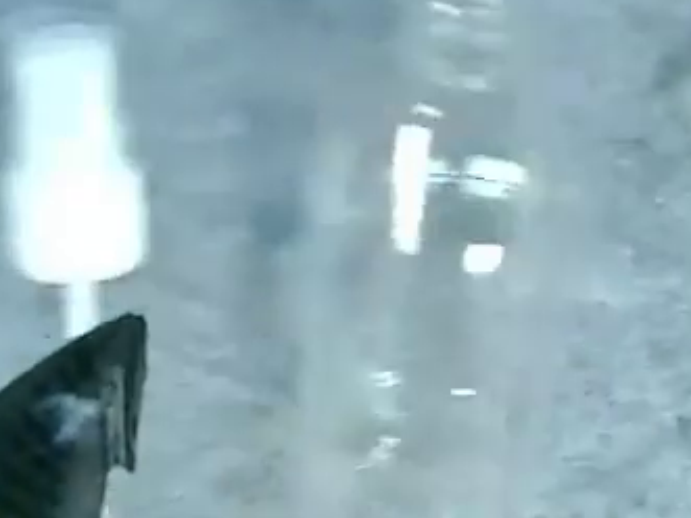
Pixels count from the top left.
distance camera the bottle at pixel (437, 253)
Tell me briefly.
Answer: Roughly 17.4 centimeters.
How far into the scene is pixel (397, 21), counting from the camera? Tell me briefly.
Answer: Roughly 14.9 centimeters from the viewpoint.
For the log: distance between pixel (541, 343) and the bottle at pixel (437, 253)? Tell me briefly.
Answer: Somewhere around 2.8 centimeters.
